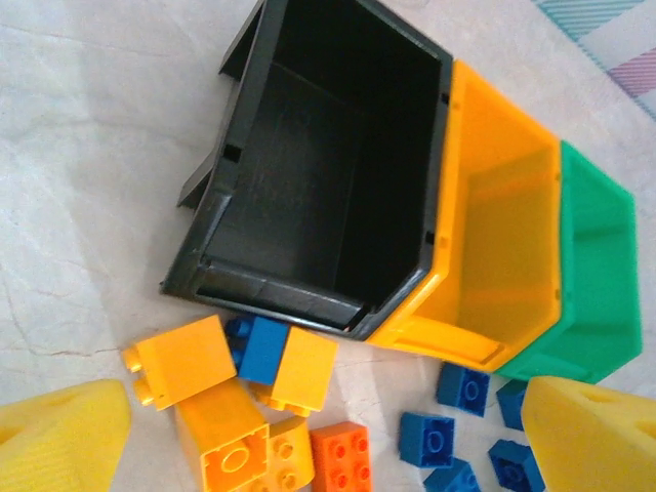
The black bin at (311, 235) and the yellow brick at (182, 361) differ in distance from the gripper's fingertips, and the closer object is the yellow brick.
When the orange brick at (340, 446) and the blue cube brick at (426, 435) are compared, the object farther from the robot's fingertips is the blue cube brick.
